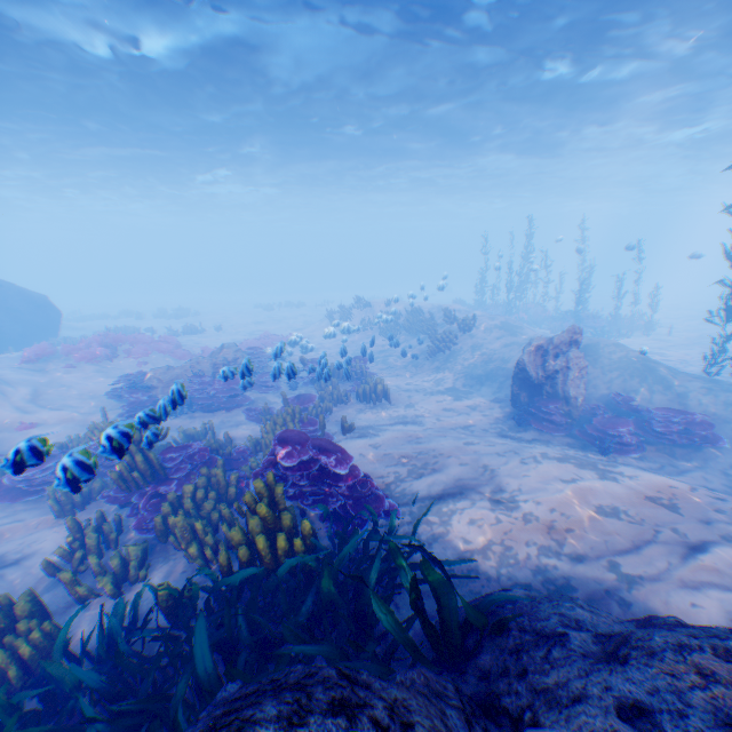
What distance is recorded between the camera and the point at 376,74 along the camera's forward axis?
15.8 m

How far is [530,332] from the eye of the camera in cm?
1700

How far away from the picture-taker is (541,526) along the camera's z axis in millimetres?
4871

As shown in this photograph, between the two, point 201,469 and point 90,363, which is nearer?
point 201,469

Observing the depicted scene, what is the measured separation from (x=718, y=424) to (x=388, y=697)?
1186 centimetres

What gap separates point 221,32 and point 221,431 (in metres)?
13.6

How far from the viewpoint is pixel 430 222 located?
259 ft

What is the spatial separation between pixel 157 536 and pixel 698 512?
322 inches

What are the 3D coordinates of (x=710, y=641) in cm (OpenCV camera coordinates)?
(229, 183, 243)

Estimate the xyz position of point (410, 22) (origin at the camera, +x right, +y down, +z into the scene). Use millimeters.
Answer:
(1485, -11592, 12344)

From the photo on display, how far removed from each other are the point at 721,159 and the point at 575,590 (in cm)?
4461

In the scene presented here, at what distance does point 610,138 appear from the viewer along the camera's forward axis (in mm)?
25281

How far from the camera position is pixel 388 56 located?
1438 cm

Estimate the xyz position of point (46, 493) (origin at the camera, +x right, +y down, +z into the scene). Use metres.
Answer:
(-7.34, 2.93, 8.41)

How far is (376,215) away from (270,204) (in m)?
21.8

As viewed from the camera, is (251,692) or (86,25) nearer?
(251,692)

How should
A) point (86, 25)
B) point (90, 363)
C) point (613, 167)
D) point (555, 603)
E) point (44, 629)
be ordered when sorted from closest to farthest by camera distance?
point (555, 603) → point (44, 629) → point (86, 25) → point (90, 363) → point (613, 167)

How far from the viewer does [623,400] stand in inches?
426

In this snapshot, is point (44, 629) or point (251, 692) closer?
point (251, 692)

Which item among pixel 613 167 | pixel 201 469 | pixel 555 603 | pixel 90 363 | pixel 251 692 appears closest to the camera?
pixel 251 692

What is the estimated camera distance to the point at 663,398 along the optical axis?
10836mm

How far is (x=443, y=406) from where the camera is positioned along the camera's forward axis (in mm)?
12930

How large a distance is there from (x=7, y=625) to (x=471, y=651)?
5457mm
